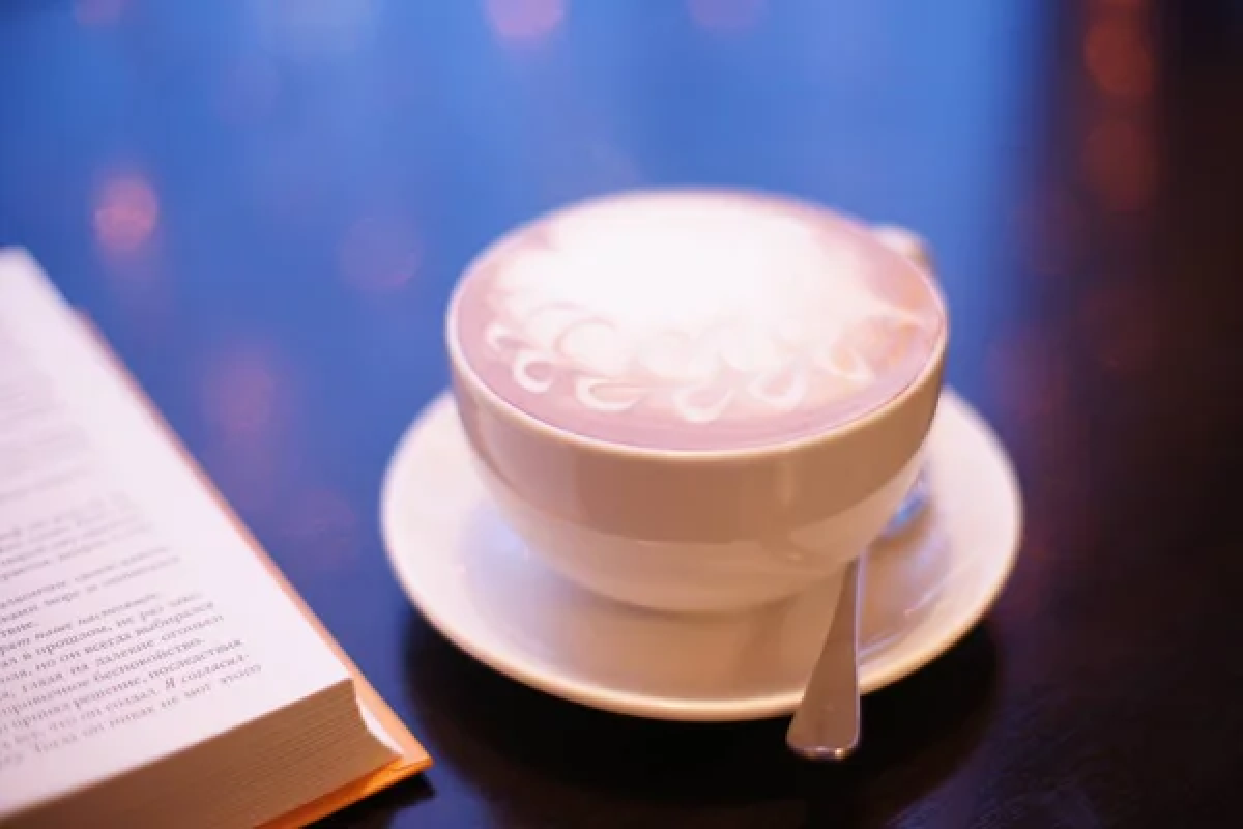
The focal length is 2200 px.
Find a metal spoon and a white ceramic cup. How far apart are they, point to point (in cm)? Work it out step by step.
Metal spoon: pixel (842, 662), depth ≈ 49.0 cm
White ceramic cup: pixel (699, 496), depth ≈ 47.4 cm
Difference in the image plane ≈ 5.0 cm
Depth difference = 49.0 − 47.4 = 1.6 cm
Distance = √(difference in the image plane² + depth difference²) = √(5.0² + 1.6²) = 5.2 cm
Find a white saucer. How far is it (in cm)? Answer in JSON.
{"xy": [692, 647], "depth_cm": 51.6}
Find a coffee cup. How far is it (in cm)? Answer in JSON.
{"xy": [699, 388], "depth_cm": 49.4}
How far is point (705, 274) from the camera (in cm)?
53.6
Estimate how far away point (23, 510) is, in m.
0.511
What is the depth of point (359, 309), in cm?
65.2
